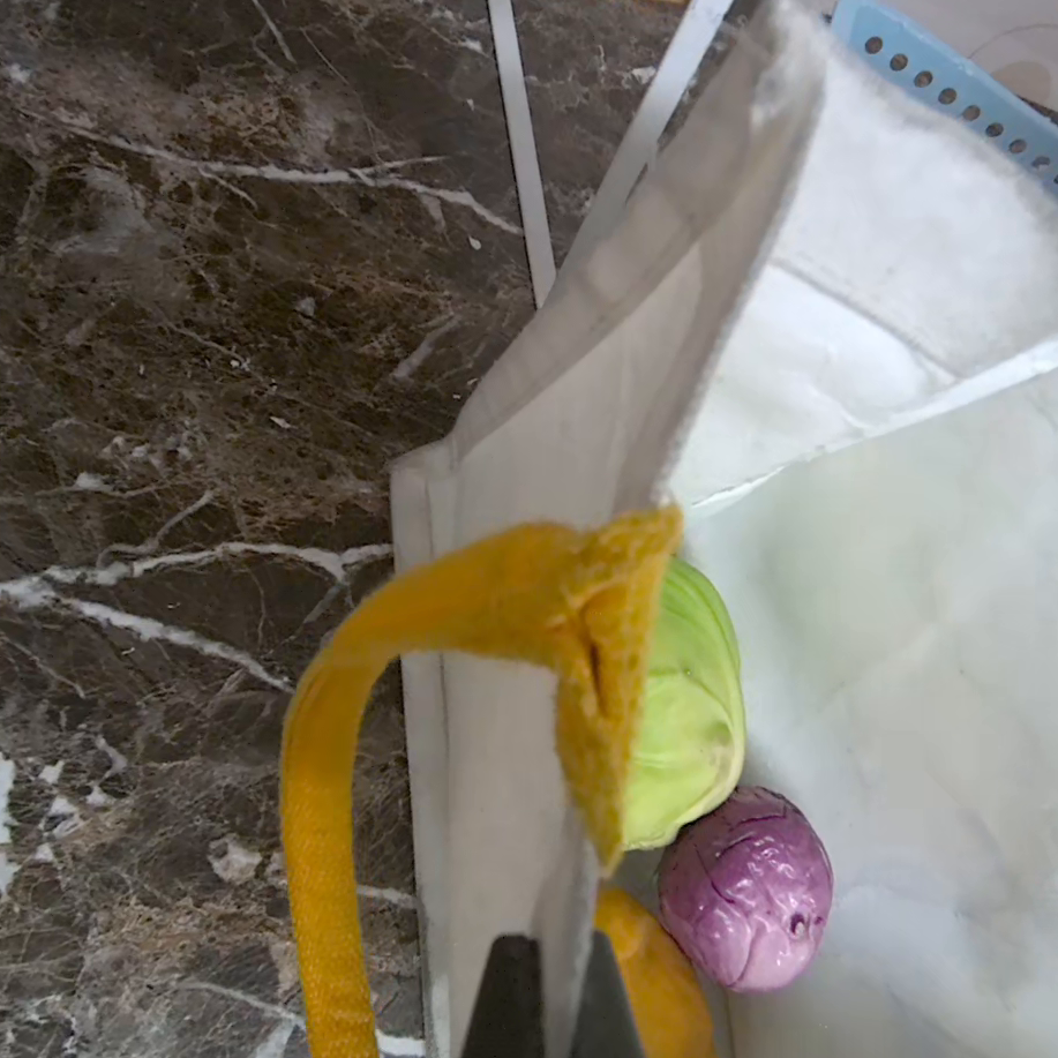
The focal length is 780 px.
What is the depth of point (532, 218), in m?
0.369
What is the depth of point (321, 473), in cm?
30.7
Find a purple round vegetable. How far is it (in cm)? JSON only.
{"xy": [743, 878], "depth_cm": 25.1}
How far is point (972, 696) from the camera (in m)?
0.236
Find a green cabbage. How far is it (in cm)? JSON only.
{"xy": [689, 749], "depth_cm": 23.6}
